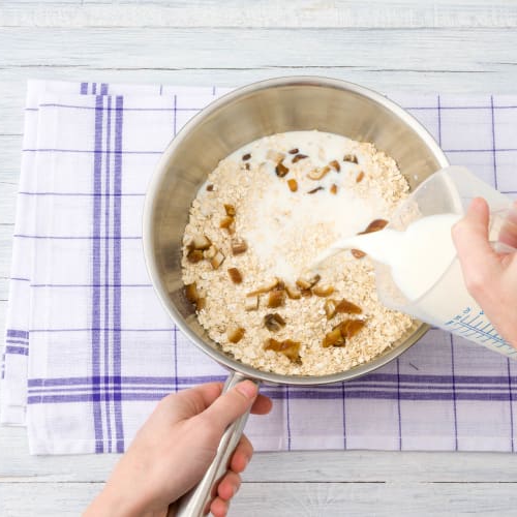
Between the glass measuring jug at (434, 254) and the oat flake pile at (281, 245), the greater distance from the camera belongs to the oat flake pile.
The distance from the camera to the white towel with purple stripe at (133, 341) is 608mm.
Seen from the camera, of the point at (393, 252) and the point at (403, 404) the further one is the point at (403, 404).
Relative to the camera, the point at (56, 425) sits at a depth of 601mm.
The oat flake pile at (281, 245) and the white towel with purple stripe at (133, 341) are 127mm apart.
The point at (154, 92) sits 635mm from the camera.
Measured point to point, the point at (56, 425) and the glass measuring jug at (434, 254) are 301mm apart.
